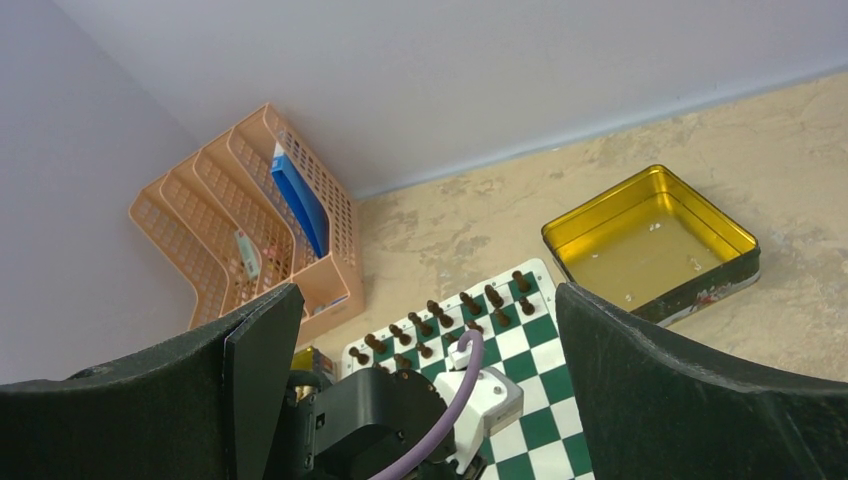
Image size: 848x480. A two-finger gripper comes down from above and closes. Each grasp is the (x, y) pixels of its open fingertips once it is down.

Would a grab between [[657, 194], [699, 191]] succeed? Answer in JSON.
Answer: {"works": false, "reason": "off_balance"}

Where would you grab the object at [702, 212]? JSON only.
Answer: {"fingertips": [[685, 228], [730, 207]]}

